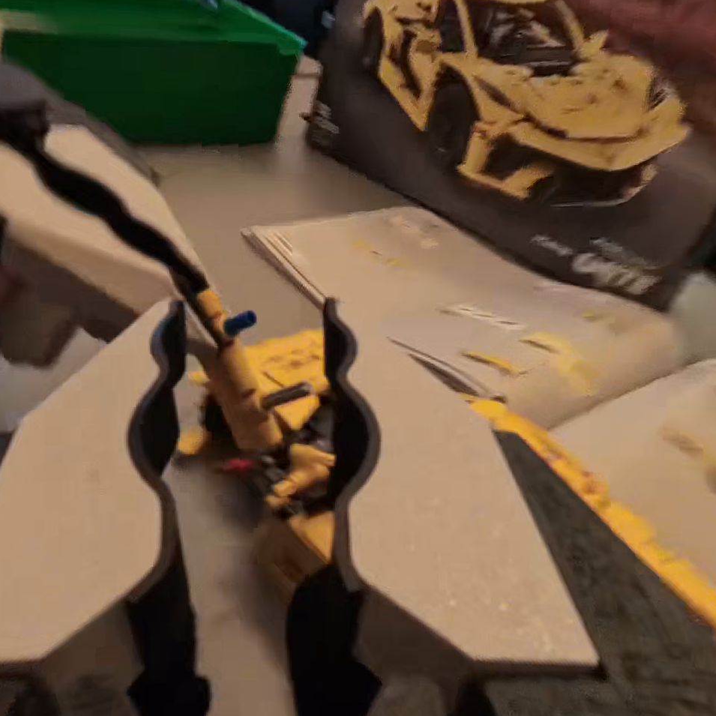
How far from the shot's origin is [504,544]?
0.079 m

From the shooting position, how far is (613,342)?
1.330ft

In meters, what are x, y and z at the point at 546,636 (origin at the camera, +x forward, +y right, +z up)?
(0.068, 0.019, -0.030)

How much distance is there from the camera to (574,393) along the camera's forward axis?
1.188 ft

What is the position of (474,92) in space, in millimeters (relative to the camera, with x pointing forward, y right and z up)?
(532, 90, 221)

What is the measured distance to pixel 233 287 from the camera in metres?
0.401

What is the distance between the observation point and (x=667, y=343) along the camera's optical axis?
1.410 ft

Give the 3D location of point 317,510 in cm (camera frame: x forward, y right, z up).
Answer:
(22.4, -1.7, -5.7)

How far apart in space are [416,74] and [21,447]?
555 millimetres

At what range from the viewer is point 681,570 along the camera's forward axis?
239 millimetres

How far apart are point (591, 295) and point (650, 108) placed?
13.2 centimetres

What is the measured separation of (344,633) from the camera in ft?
0.710

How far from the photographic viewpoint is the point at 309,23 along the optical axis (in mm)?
1234

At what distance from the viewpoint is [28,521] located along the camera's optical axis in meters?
0.072
